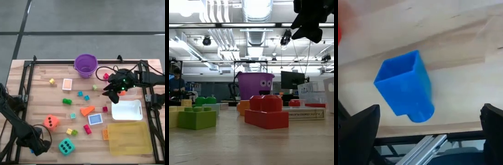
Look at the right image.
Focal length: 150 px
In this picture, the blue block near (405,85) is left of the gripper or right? Left for the blue block near (405,85).
